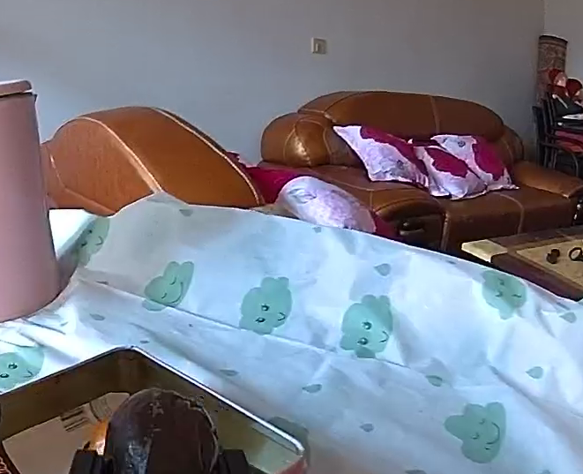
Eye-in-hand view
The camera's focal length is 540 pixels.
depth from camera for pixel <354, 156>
roughly 264.6 cm

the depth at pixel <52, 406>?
roughly 28.8 cm

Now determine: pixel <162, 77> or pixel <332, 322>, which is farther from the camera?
pixel <162, 77>

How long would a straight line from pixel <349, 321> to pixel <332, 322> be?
roughly 1.5 cm

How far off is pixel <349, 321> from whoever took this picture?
roughly 44.8 cm

